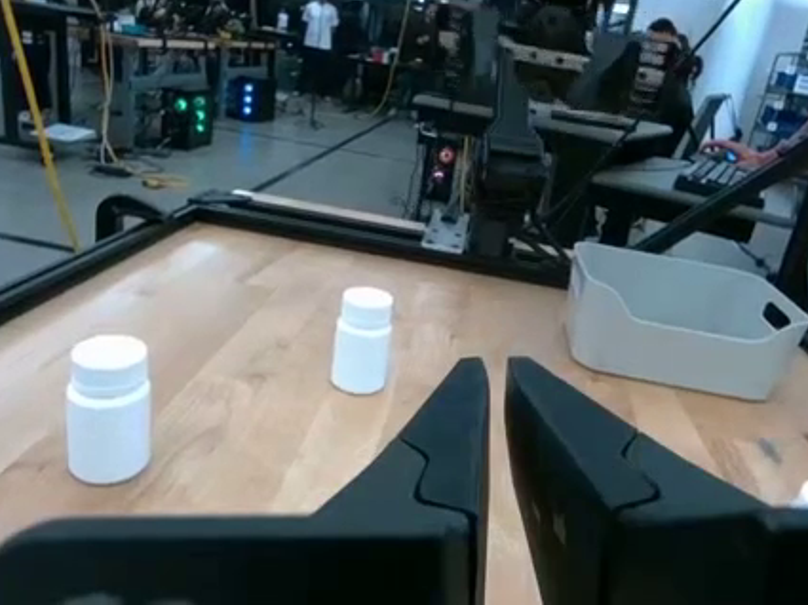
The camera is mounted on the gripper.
How far in front of the end effector tip, along its axis, is the bottle? Round it.
Answer:
0.17 metres.
Give the two-axis move, ignoring depth, that centers the gripper on the bottle. Round it.
Answer:
0.18 metres left, 0.12 metres down.
